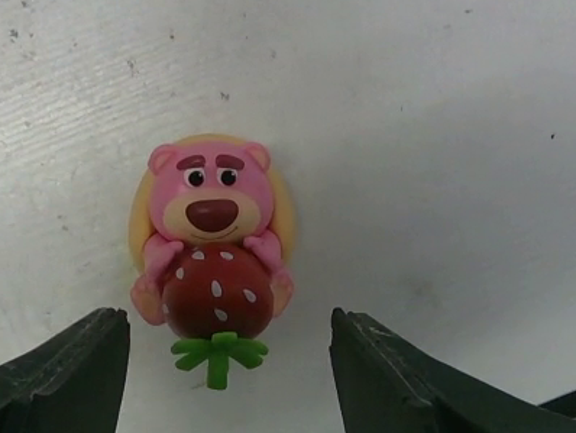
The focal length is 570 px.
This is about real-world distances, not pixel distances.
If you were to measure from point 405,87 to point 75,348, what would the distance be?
136 mm

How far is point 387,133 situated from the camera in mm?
193

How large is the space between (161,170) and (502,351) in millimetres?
135

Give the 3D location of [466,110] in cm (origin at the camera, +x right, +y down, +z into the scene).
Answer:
(5.9, -3.5, 19.6)

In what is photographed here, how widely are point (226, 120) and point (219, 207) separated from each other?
46mm

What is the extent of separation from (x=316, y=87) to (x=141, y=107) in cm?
5.7

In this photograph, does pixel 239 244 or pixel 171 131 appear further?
pixel 171 131

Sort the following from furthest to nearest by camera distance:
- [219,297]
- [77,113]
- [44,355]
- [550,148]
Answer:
[550,148] → [77,113] → [219,297] → [44,355]

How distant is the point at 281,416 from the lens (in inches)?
7.80

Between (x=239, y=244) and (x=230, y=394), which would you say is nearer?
(x=239, y=244)

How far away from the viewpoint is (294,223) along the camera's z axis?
176 mm

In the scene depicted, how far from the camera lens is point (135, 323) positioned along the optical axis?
0.616ft

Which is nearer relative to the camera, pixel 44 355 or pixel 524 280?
pixel 44 355

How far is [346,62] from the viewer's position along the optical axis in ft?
0.618

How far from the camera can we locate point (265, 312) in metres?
0.149

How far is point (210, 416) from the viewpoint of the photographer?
19.5cm

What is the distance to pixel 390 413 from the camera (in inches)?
3.81

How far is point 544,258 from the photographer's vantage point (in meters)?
0.205

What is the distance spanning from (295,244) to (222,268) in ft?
0.165

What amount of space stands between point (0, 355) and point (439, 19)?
18.3 cm

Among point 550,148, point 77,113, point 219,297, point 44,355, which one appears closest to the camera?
point 44,355

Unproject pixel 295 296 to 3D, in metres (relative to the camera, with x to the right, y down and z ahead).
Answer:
(0.002, 0.027, 0.194)

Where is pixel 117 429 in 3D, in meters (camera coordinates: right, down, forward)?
(-0.059, 0.074, 0.191)
